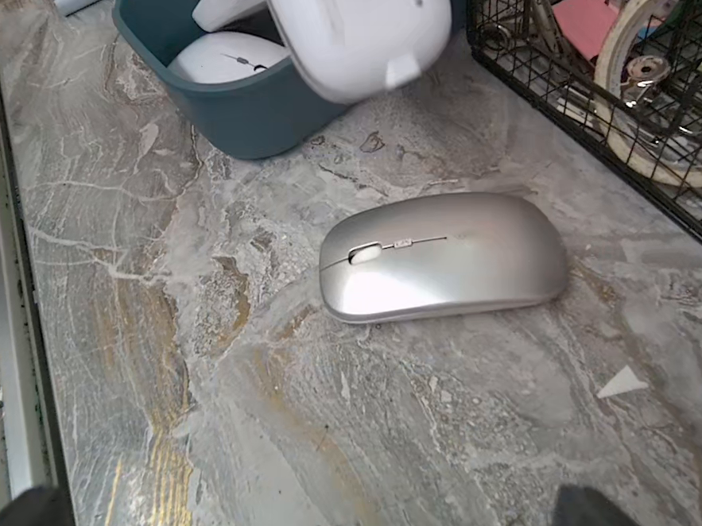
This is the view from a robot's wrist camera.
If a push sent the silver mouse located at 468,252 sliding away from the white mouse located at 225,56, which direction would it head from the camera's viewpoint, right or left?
right

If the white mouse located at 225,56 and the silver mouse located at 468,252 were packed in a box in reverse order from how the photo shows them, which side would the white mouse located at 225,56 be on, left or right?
right

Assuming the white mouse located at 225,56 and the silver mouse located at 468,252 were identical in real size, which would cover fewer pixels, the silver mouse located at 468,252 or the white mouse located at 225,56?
the white mouse

